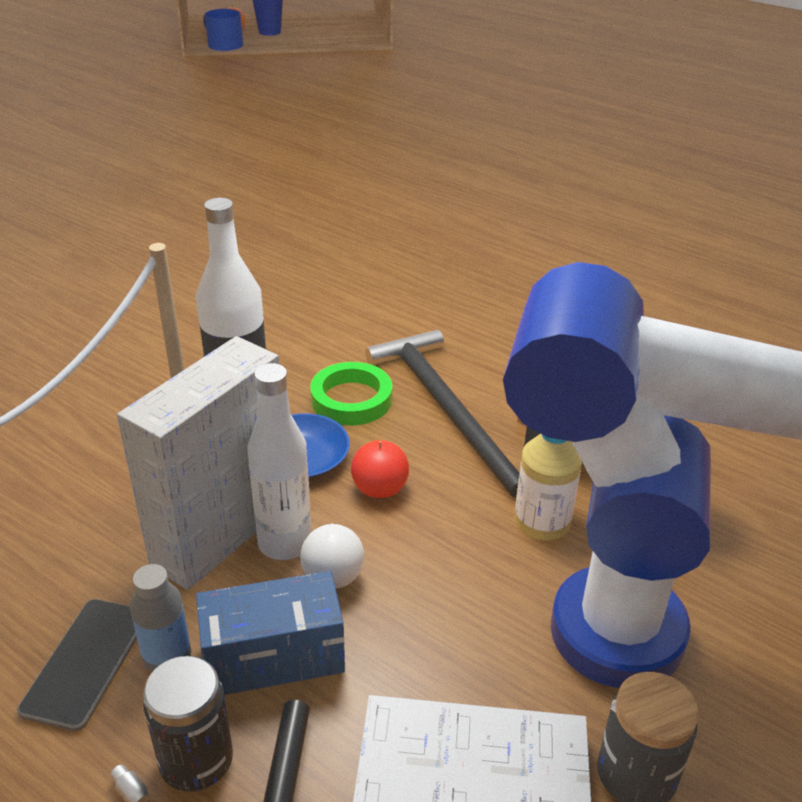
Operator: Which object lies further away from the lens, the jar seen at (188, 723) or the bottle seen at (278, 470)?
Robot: The bottle.
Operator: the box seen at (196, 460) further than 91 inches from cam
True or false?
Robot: False.
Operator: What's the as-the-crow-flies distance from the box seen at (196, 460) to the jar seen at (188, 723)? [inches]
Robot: Around 10.3 inches.
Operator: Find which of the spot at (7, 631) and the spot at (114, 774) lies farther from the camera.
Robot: The spot at (7, 631).
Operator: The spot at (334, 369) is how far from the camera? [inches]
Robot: Around 50.1 inches.
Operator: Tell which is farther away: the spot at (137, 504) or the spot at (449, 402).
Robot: The spot at (449, 402).
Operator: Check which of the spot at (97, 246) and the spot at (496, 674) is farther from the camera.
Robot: The spot at (97, 246).
